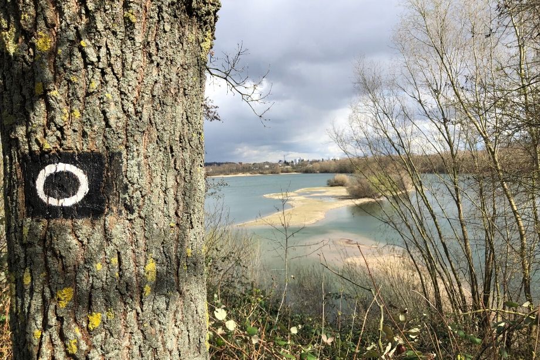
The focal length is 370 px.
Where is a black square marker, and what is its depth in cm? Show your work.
Position in the image: (64, 185)
Edges: (24, 184), (103, 185)
Size in pixels = √((103 - 24)² + (185 - 184)²) = 79 px
Real size ≈ 12.0 cm
Depth = focal length · real size / size in pixels = 370 · 12.0 / 79 = 56.2 cm
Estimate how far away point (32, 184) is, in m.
0.562
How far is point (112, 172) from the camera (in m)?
0.566
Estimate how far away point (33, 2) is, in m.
0.558
